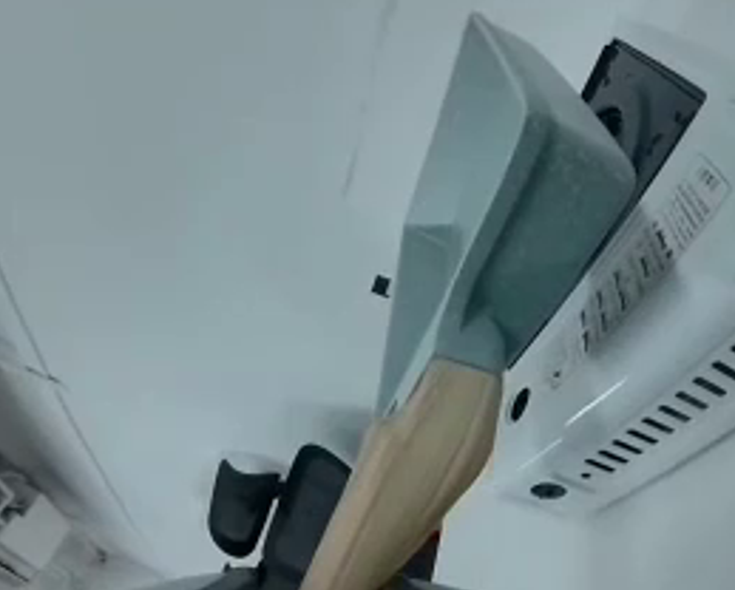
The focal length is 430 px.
Can you see whether point (146,151) or point (41,472) is farther from the camera? Reply in plain English.
Answer:
In this photo, of point (146,151) and point (41,472), the more distant one is point (41,472).
please estimate depth for point (92,208)
Reply in plain English.
Answer:
The distance between the lens and point (92,208) is 87.7 centimetres.
Which sits closer to the camera, point (69,415) or point (350,531), in this frame? Reply in plain English.
Answer:
Of point (69,415) and point (350,531), the camera is closer to point (350,531).
Next: point (248,197) or point (455,347), which is closer to the camera? Reply in plain English.
Answer:
Of point (455,347) and point (248,197), the one nearer the lens is point (455,347).
Determine the distance from point (350,531) to point (41,472). Reply in plain English.
Answer:
Taking depth into account, point (350,531) and point (41,472) are 326.8 centimetres apart.
